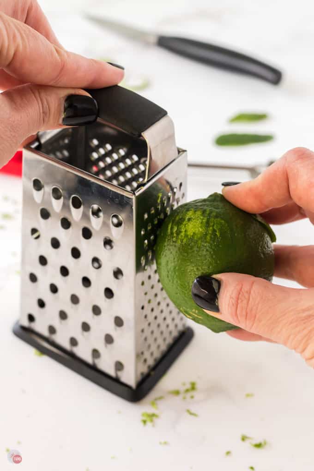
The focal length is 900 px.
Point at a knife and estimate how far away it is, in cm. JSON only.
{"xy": [196, 50], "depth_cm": 67.9}
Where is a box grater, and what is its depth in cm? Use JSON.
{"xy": [103, 243], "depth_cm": 40.6}
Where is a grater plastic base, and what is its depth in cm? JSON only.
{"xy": [99, 374], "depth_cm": 44.2}
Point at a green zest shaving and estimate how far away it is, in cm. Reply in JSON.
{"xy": [242, 139], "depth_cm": 60.4}
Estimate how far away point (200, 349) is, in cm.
46.5
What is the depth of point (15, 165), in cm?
55.9
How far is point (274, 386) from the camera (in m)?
0.445
